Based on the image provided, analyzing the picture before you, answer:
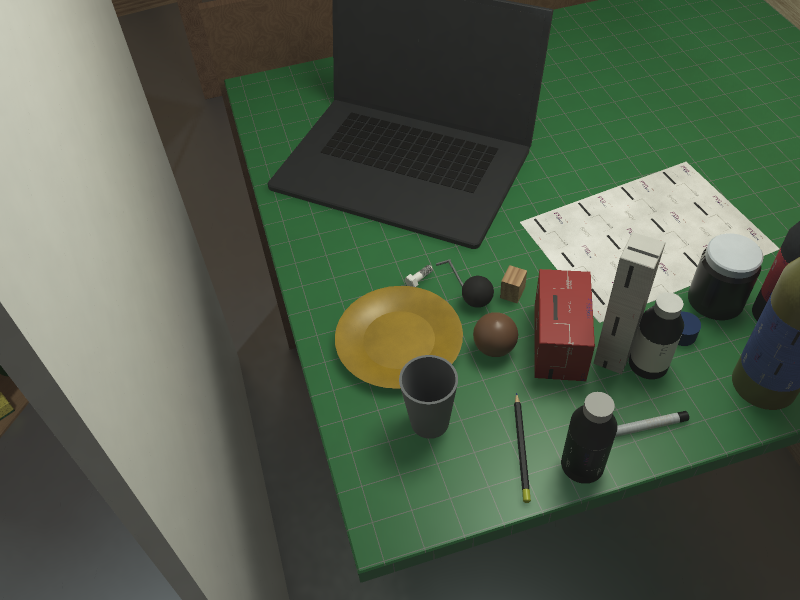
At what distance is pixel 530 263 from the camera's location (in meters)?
1.096

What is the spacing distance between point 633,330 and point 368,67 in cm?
64.7

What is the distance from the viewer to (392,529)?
85.6 centimetres

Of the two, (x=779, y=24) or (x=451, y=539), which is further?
(x=779, y=24)

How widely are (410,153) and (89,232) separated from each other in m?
0.678

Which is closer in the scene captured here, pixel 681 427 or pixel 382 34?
pixel 681 427

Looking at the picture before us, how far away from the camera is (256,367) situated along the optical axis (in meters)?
2.024

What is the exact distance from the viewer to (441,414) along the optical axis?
0.878 metres

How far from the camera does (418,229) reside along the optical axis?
1135 mm

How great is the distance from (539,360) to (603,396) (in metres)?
0.149

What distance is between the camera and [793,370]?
86.5 centimetres

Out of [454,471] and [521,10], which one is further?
[521,10]

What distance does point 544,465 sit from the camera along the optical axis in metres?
0.897

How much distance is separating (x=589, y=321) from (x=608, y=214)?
0.278 metres

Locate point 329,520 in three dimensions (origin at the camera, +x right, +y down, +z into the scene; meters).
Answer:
(-0.158, 0.495, 1.747)

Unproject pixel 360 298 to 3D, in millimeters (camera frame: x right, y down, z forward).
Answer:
(-53, -2, 1051)

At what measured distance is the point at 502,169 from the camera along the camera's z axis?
1.207 m
